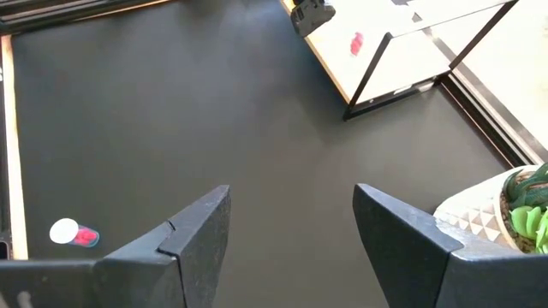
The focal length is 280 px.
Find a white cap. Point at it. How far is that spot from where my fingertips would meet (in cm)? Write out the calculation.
Where the fingertips would meet: at (300, 201), depth ≈ 10.9 cm
White cap: at (63, 231), depth ≈ 31.3 cm
Forward = object depth − fingertip depth = 31.3 − 10.9 = 20.4 cm
Right of the fingertips ≈ -24.9 cm
Down from the fingertips ≈ 6.9 cm
Distance = √(forward² + right² + down²) = √(20.4² + (-24.9)² + 6.9²) = 32.9 cm
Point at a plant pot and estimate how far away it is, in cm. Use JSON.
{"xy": [471, 210], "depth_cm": 31.8}
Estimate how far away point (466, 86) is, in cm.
49.0
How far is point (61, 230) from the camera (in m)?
0.313
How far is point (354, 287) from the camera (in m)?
0.358
